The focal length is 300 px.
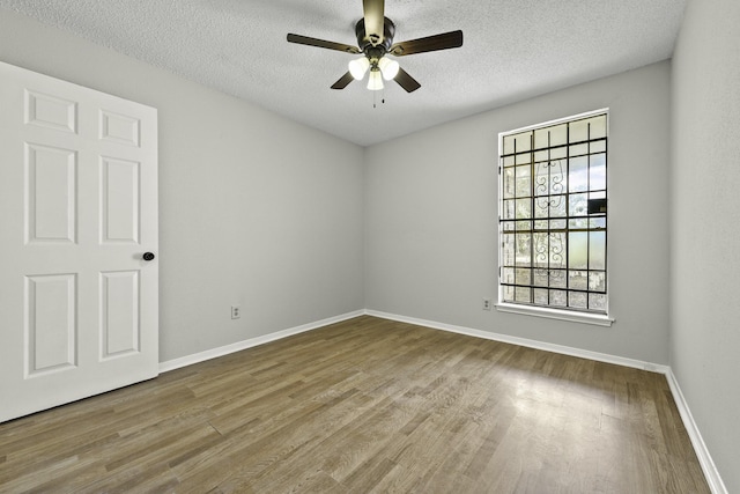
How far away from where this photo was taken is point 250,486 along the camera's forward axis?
4.47 feet

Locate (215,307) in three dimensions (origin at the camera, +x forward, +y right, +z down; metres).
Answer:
(2.99, -1.56, 0.61)

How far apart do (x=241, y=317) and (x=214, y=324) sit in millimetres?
275

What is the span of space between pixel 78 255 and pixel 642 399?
417 centimetres

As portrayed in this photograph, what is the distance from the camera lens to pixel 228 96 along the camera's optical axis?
3.08m

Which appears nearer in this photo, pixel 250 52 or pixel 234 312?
pixel 250 52

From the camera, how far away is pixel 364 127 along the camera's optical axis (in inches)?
156

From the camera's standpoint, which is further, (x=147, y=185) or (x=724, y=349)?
(x=147, y=185)

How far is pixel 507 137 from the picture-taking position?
3479mm

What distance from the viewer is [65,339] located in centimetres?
207

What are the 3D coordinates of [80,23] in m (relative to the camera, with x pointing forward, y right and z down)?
(2.09, -2.05, -1.58)

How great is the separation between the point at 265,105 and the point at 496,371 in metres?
3.61

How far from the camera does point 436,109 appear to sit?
3.43 metres

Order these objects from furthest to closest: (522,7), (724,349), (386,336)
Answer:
(386,336) → (522,7) → (724,349)

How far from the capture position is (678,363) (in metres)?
2.15

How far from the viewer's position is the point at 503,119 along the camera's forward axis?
338cm

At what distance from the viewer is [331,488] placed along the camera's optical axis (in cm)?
135

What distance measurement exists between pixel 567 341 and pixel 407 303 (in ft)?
6.34

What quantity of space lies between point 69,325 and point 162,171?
137 centimetres

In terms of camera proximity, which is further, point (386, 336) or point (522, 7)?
point (386, 336)

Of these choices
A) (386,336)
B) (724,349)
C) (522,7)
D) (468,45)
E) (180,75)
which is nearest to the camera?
(724,349)

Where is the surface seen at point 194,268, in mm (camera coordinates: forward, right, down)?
(2852, -1692, 212)

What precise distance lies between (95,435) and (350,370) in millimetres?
1695
